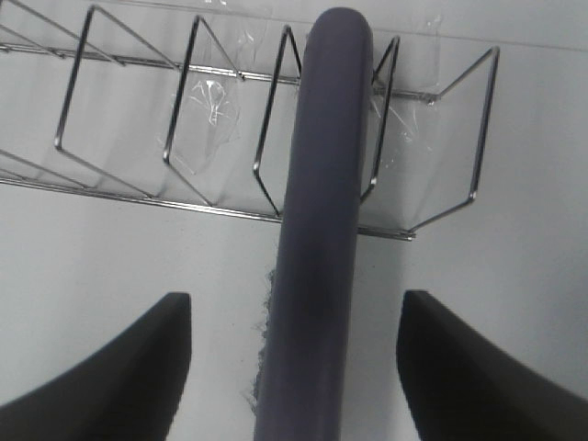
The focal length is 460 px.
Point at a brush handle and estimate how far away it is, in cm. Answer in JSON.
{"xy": [300, 388], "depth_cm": 15.3}
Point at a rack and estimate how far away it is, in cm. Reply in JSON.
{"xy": [78, 186], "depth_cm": 27.2}
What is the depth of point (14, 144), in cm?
27.6
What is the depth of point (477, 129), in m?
0.264
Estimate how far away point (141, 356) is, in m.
0.085
